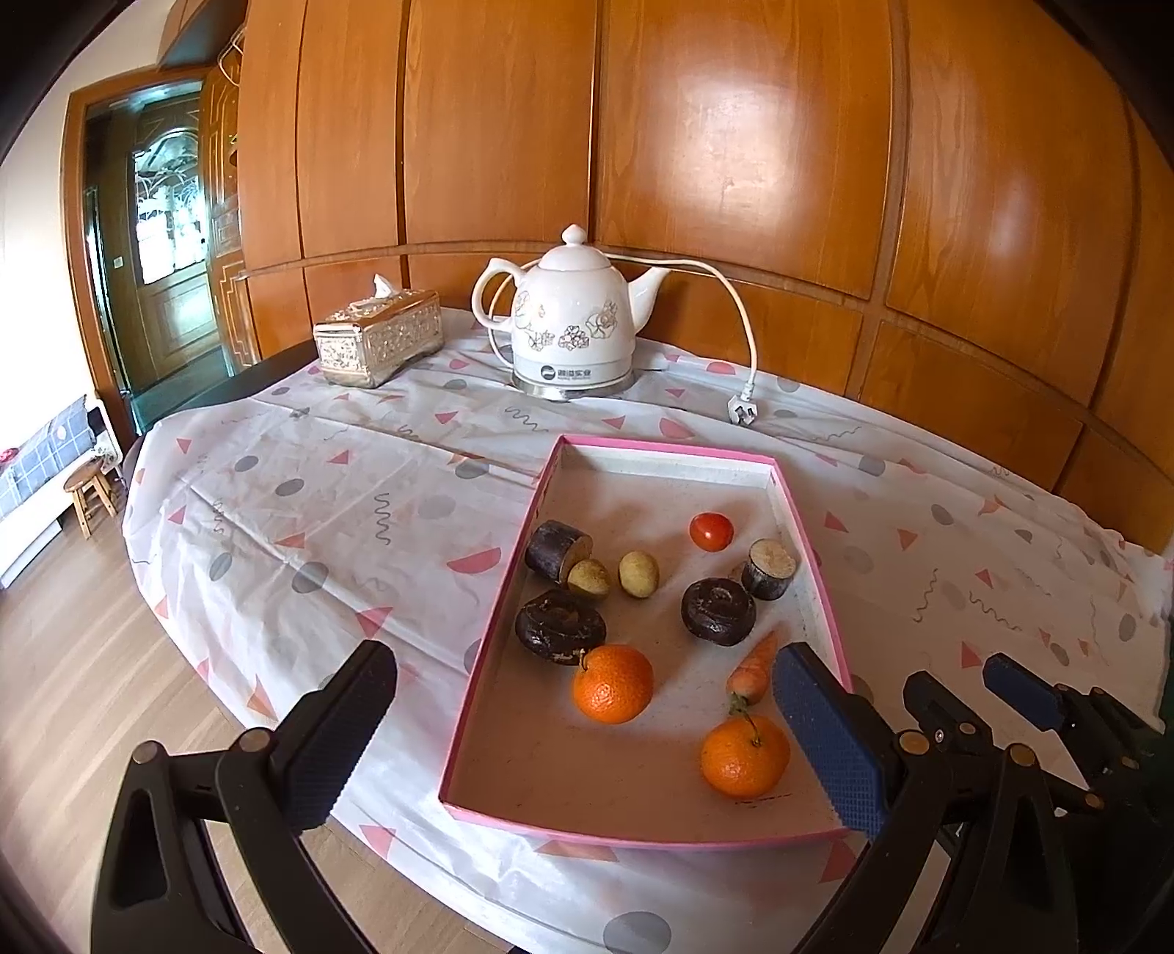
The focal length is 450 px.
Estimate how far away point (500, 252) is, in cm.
62.2
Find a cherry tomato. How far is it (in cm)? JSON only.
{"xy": [711, 531], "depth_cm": 29.9}
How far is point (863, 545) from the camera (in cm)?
32.9
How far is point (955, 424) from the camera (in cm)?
44.3
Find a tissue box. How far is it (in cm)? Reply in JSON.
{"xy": [368, 339], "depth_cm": 51.5}
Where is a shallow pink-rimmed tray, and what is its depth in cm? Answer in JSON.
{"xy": [532, 766], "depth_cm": 19.1}
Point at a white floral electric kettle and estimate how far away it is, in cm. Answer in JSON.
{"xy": [572, 326], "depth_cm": 45.8}
